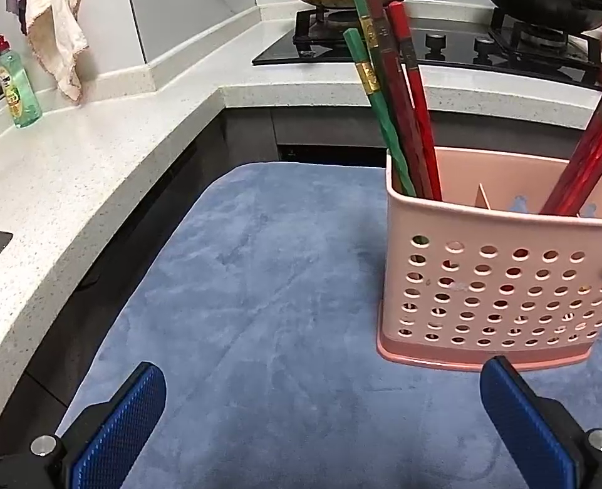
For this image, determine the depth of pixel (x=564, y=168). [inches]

That's 8.0 inches.

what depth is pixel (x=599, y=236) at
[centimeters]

Somewhere near 16.2 centimeters.

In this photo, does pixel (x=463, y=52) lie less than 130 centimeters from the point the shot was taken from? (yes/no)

Yes

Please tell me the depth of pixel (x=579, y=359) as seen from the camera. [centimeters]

Approximately 24.1 centimeters.

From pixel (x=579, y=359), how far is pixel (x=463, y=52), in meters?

Straight line: 0.601 meters.

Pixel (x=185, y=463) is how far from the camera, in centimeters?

It's roughly 22.9 centimeters from the lens.

